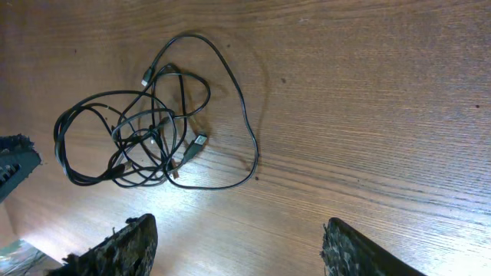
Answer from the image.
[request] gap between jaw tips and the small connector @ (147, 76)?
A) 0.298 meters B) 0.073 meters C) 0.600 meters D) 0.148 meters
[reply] A
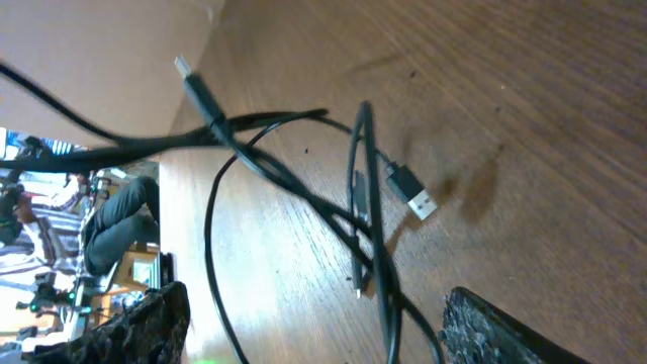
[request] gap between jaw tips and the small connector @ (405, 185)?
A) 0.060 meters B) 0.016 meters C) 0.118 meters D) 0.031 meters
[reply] C
